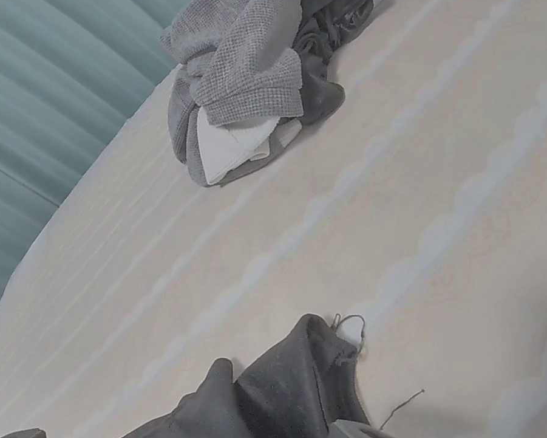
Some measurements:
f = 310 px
Estimate how far from the lens the spot at pixel (336, 350) is. (Unit: m)
Maybe 0.139 meters.
So how far away from us is the spot at pixel (98, 396) in this picture (m)?
It's about 0.225 meters away.
Under 0.8 meters from the camera, the spot at pixel (38, 301)?
Yes
Am I right that the spot at pixel (404, 225) is closer to the camera than the spot at pixel (128, 168), or not?
Yes
dist the spot at pixel (128, 168) to the spot at pixel (206, 66) (m)?
About 0.428 meters apart.
Which one is less deep in the scene, the spot at pixel (58, 99) or the spot at pixel (206, 66)?
Going with the spot at pixel (206, 66).
